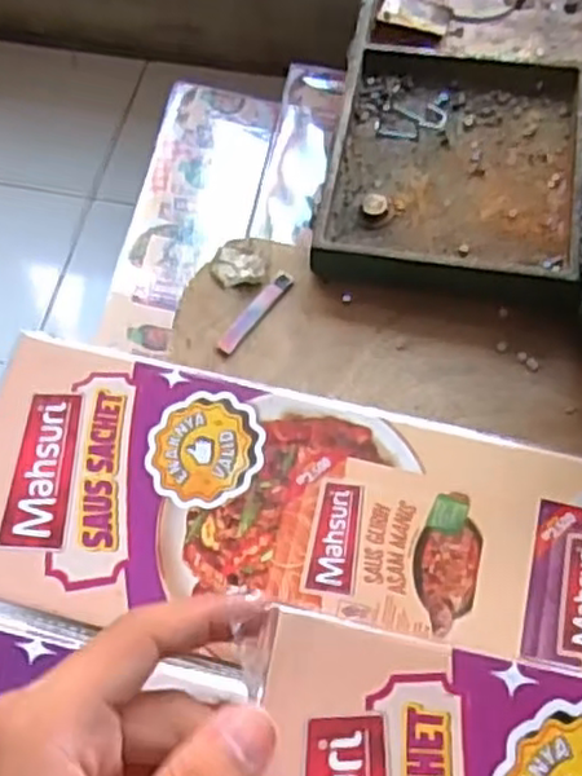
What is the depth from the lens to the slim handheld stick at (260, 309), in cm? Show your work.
Edge pixels: (289, 274), (218, 352)
True span across the line of sight ~ 5.3 cm
Span in the image = sqrt((289 - 218)**2 + (352 - 274)**2) = 105 px
Focal length ~ 850 px
Distance from the camera = focal length * true span / span in the image = 850 * 5.3 / 105 = 42.9 cm
